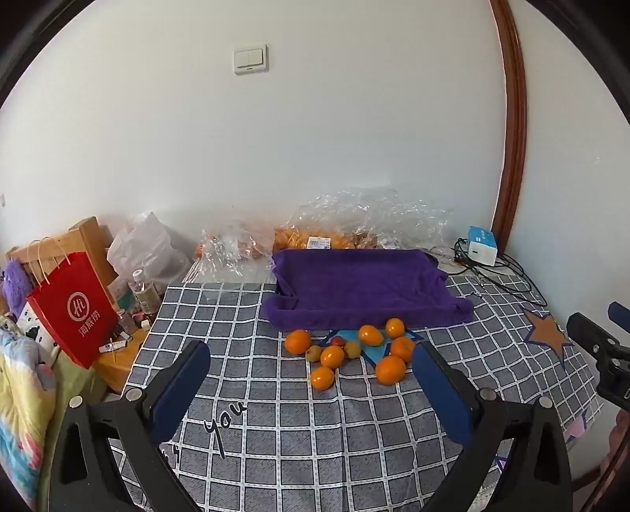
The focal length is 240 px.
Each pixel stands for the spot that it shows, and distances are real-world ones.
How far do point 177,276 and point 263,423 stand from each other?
1.726 ft

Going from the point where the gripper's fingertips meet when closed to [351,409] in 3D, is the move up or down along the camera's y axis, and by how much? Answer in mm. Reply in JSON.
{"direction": "down", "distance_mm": 138}

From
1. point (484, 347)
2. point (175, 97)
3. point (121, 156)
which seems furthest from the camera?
point (121, 156)

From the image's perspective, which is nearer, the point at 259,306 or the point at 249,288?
the point at 259,306

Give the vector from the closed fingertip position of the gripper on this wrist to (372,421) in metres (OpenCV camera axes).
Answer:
(0.076, 0.150, 0.124)

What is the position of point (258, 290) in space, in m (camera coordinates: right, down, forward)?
(-0.106, 0.034, 0.476)

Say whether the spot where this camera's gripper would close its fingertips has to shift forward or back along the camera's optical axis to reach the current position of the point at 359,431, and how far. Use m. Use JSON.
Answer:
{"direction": "forward", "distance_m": 0.114}

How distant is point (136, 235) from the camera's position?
1.631 feet

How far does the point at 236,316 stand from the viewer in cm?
42.0

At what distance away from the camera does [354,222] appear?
0.626m

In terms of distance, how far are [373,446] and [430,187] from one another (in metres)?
0.665

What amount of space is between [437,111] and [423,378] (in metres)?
0.708

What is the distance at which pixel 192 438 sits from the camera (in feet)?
0.743

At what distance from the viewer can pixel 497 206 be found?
0.627 metres

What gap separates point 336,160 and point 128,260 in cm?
62.1

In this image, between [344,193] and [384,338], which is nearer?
[384,338]

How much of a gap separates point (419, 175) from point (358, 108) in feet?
0.837

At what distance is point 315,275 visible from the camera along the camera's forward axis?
51.6 centimetres

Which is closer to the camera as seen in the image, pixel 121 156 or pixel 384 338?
pixel 384 338

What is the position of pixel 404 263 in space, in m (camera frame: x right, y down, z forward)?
(0.219, -0.023, 0.537)

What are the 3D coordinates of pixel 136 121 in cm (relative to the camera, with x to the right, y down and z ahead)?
(-53.2, -45.9, 48.0)

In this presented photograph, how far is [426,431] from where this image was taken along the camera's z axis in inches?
9.12

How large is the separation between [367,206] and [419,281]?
254 mm

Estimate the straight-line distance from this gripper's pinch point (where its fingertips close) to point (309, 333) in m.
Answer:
0.265

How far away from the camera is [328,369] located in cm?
30.5

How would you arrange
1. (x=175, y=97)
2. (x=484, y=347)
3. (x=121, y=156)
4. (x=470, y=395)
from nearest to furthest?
1. (x=470, y=395)
2. (x=484, y=347)
3. (x=175, y=97)
4. (x=121, y=156)

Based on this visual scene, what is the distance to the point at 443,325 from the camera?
15.10 inches
